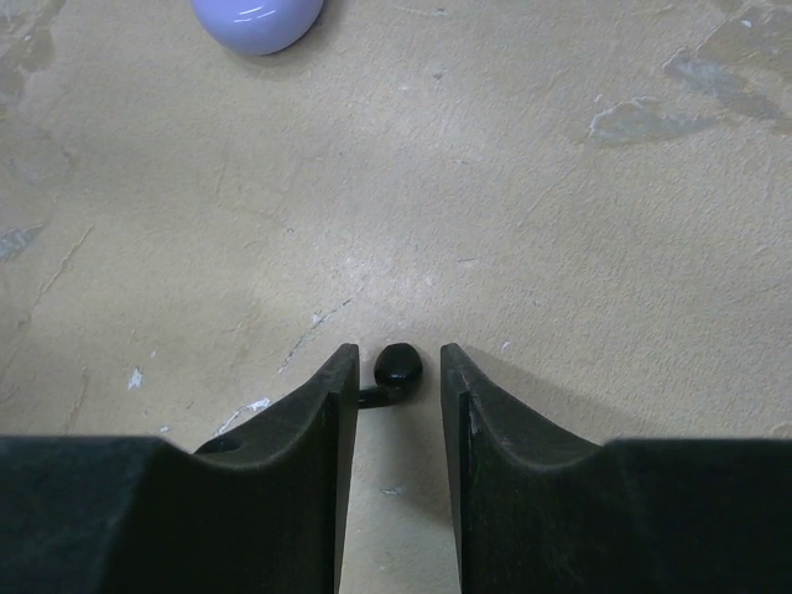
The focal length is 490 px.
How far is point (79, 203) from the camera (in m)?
0.196
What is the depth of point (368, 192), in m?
0.164
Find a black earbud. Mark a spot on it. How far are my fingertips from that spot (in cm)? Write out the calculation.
Where the fingertips would meet: at (400, 355), depth ≈ 15.0 cm
Black earbud: at (397, 368), depth ≈ 14.9 cm
Forward = object depth - fingertip depth = 14.9 - 15.0 = -0.1 cm
Right of the fingertips ≈ -0.1 cm
Down from the fingertips ≈ 0.4 cm
Distance = sqrt(forward^2 + right^2 + down^2) = sqrt((-0.1)^2 + (-0.1)^2 + 0.4^2) = 0.4 cm
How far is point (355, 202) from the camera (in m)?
0.165
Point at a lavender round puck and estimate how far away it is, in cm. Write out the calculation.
Location: (254, 27)
Opposite edges: (204, 27), (308, 27)
Span in pixels = 308 - 204 = 104 px
True span ≈ 3.6 cm
Distance = focal length * true span / span in pixels = 490 * 3.6 / 104 = 17.0 cm
